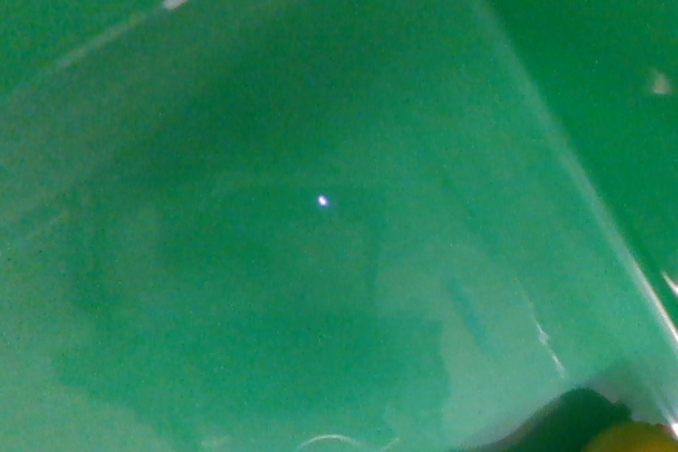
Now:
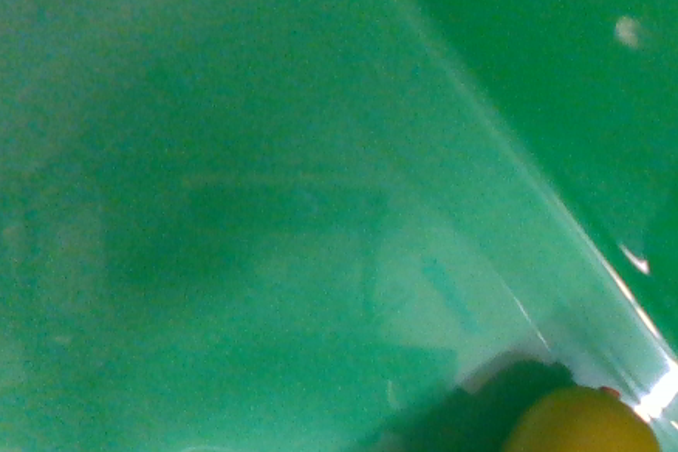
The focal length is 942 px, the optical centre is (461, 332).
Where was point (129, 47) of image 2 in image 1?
[307, 108]
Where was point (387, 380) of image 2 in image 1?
[478, 397]
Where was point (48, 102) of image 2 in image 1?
[240, 147]
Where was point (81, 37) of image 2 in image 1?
[271, 98]
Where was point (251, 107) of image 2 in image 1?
[396, 165]
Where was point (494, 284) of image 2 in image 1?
[574, 326]
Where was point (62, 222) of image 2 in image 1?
[238, 243]
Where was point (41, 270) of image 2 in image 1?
[217, 280]
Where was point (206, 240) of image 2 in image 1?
[348, 269]
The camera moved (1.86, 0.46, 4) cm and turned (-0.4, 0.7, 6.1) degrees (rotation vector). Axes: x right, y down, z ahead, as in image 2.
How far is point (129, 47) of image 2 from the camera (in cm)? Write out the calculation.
Match in image 1: (307, 108)
Lens distortion: small
Corrected for the turn = (307, 108) rotated by (0.4, -0.7, -6.1) degrees = (272, 119)
Parallax in x = 272 - 129 = 143 px
Pixels from centre = 272 - 461 = -189 px
Depth = (focal length * move right - pixels from centre * move ahead) / parallax = (942 * 1.86 - (-189) * 4) / 143 = (1752.12 - (-756)) / 143 = 2508.12 / 143 = 17.5 cm
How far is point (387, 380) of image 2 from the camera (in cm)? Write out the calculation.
Match in image 1: (478, 397)
Lens distortion: small
Corrected for the turn = (478, 397) rotated by (0.4, -0.7, -6.1) degrees = (473, 389)
Parallax in x = 473 - 387 = 86 px
Pixels from centre = 473 - 461 = 12 px
Depth = (focal length * move right - pixels from centre * move ahead) / parallax = (942 * 1.86 - 12 * 4) / 86 = (1752.12 - 48) / 86 = 1704.12 / 86 = 19.8 cm
